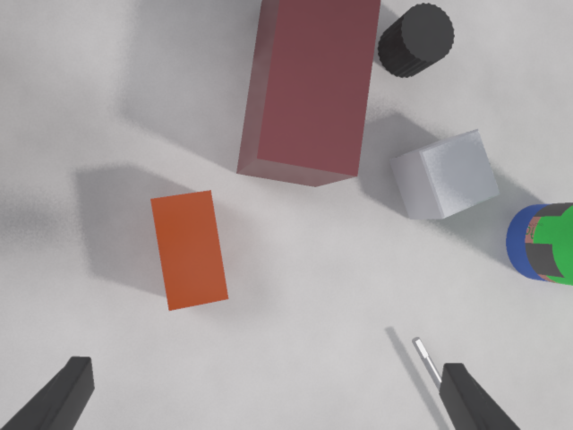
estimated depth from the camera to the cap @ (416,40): 9.0 inches
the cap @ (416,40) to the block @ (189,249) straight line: 5.6 inches
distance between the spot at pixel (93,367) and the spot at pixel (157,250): 2.3 inches
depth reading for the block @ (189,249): 7.7 inches
